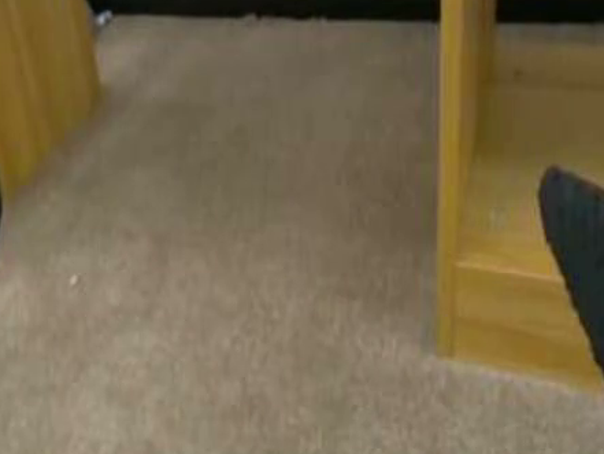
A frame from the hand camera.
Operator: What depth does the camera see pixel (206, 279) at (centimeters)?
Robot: 80.1 cm, roughly.
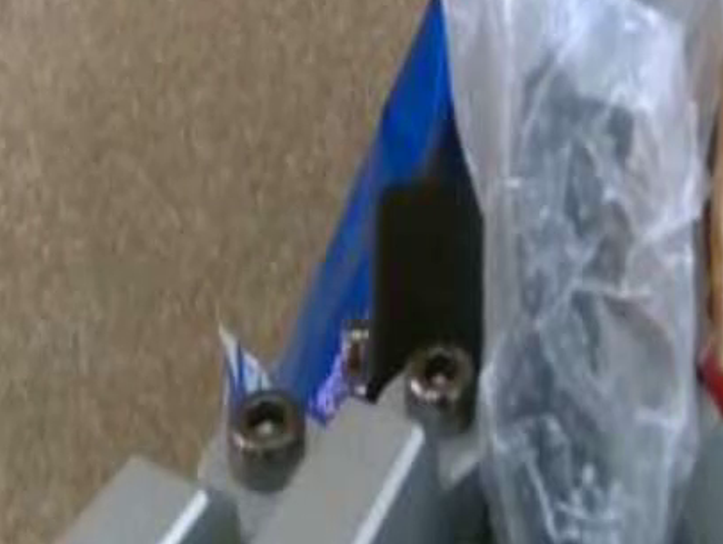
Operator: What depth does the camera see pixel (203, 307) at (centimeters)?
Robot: 42.8 cm, roughly.
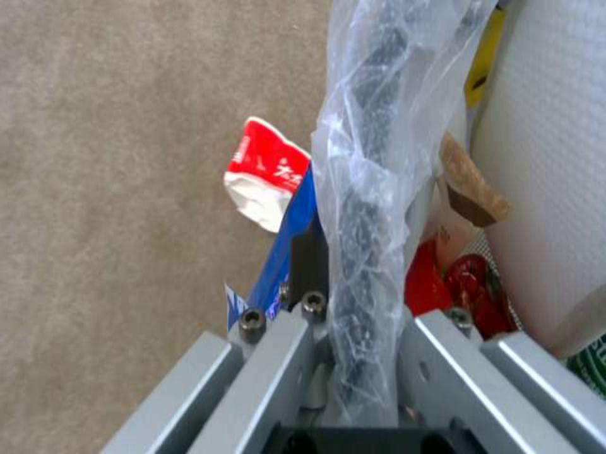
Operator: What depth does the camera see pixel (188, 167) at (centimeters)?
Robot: 46.1 cm, roughly.
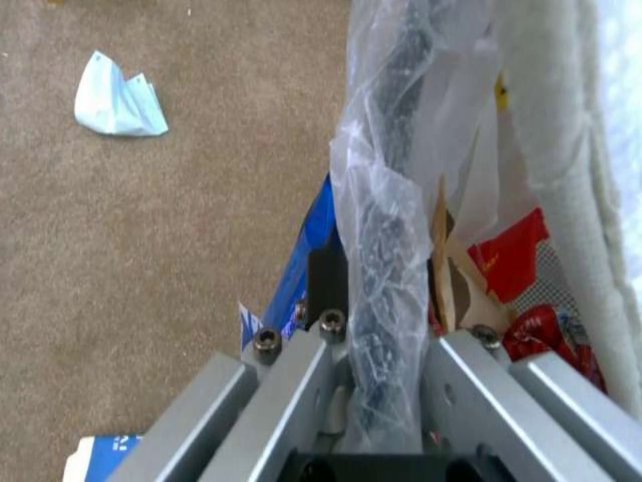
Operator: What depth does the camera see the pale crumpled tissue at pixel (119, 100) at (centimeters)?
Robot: 48.5 cm, roughly.
